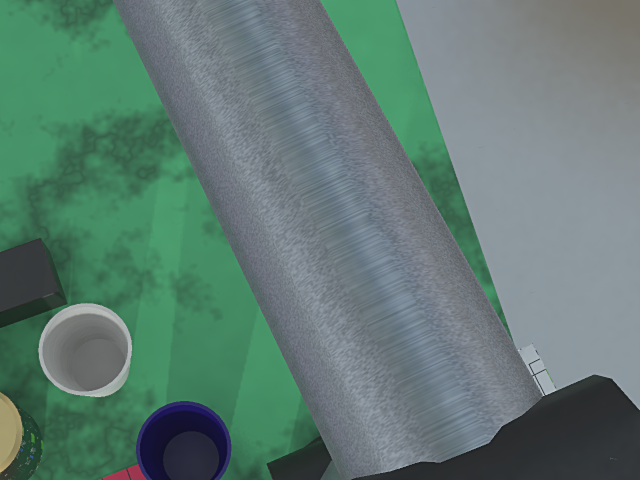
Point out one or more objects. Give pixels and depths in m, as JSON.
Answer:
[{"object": "cup", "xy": [183, 443], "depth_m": 1.395}]

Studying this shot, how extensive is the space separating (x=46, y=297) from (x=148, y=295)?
0.308 feet

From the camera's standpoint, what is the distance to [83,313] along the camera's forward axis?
1350 mm

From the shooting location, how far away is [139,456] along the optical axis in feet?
4.30

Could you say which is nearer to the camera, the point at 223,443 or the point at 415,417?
the point at 415,417

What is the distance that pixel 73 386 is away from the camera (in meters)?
1.37

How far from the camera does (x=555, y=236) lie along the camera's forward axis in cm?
206.3

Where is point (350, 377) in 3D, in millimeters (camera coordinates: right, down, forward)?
(11, 51, 622)

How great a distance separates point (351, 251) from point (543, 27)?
1.53 m

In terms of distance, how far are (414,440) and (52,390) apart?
85.0 cm

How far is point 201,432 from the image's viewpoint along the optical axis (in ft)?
4.58

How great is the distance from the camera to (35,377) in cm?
141.2

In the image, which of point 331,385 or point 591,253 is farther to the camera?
point 591,253

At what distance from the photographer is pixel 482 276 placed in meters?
1.43

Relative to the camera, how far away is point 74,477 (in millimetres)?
1393

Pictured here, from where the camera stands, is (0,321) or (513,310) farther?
(513,310)

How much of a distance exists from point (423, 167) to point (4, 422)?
1.390 feet

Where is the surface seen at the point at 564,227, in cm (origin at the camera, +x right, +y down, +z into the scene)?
(30.2, -1.5, 206.6)
